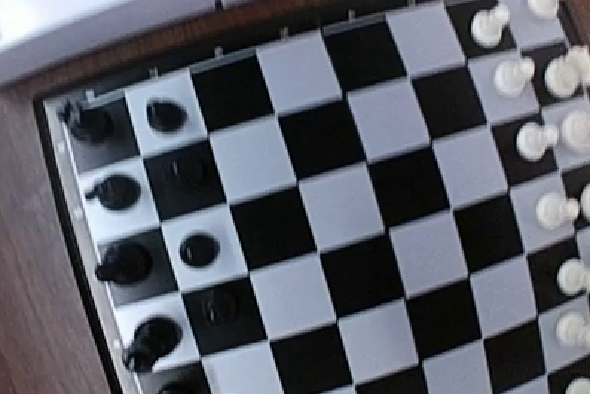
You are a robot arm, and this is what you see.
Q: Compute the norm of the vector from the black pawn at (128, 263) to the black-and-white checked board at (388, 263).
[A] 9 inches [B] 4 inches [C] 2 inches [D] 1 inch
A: B
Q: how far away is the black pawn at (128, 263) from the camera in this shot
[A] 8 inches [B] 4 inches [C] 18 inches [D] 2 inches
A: A
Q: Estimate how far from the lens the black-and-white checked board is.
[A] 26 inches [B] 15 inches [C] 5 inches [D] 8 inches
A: D
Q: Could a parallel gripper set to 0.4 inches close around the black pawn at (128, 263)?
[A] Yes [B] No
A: B
